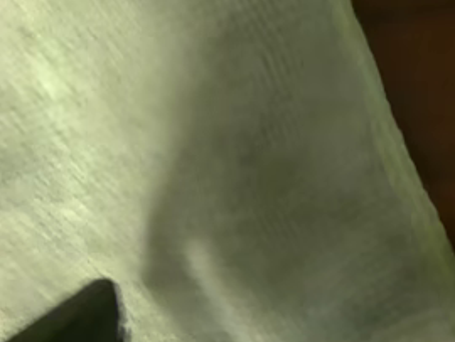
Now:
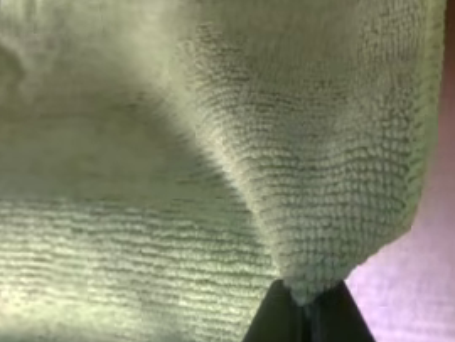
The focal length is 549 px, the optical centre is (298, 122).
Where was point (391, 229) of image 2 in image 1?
moved
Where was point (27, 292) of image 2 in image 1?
out of view
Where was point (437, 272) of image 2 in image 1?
out of view
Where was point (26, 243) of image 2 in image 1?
out of view
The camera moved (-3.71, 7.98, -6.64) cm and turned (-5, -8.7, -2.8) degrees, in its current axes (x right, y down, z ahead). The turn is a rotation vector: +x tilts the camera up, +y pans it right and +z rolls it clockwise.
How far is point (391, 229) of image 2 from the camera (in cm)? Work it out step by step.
In image 1: it moved, so can't triangulate
Depth ≈ 10.3 cm
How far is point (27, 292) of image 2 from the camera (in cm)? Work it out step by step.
In image 1: out of view, so can't triangulate
Depth ≈ 15.3 cm
